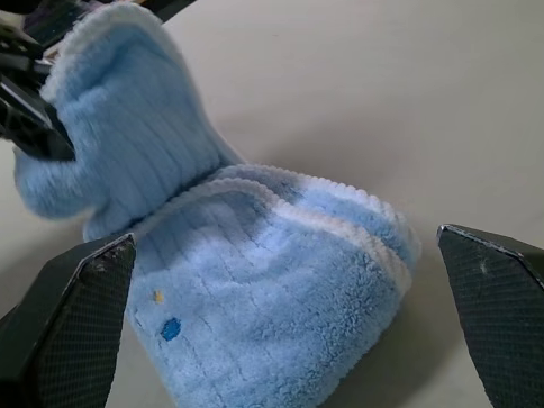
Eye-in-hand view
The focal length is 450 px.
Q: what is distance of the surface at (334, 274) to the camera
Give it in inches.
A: ~6.4 inches
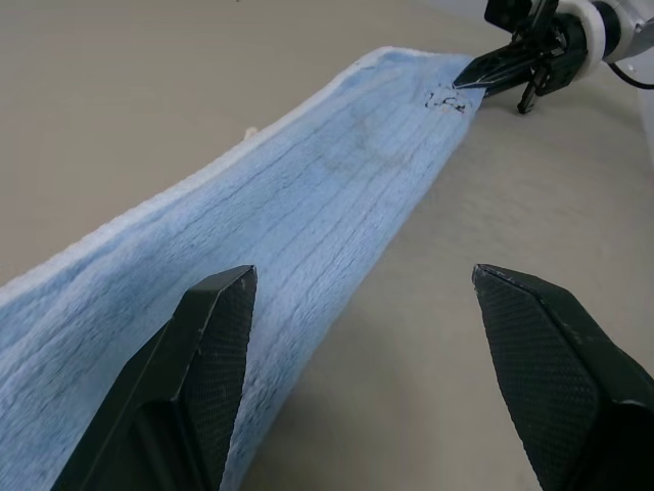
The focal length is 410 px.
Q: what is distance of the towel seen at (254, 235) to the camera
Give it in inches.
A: ~7.0 inches
